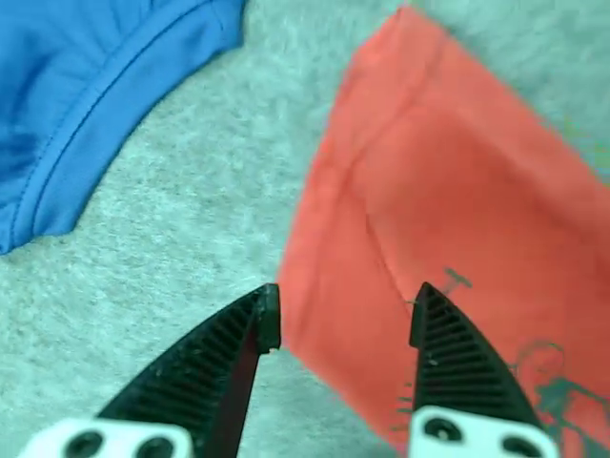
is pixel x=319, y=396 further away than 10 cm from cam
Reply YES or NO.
YES.
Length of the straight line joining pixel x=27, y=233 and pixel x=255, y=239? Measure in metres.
0.097
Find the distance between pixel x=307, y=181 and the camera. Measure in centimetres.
18.7
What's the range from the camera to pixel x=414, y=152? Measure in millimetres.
179
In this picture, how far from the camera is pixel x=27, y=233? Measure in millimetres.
186
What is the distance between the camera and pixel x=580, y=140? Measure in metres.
0.180
